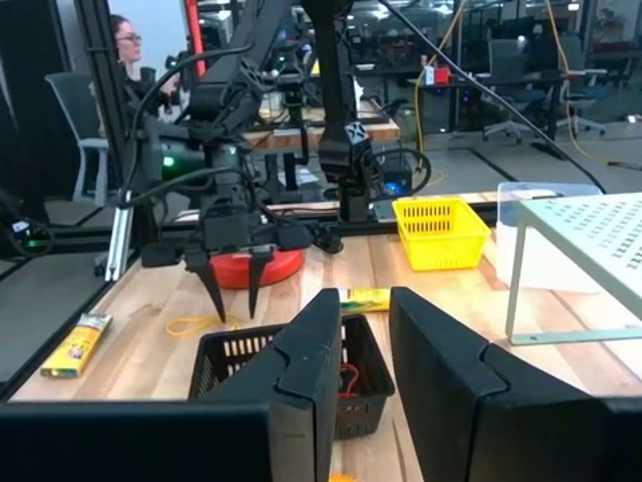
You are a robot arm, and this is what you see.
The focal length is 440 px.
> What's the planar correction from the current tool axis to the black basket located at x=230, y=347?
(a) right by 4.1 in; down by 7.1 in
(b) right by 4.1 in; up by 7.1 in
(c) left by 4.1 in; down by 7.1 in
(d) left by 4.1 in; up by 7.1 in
c
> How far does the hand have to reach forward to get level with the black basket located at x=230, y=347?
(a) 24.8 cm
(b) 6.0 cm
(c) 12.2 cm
a
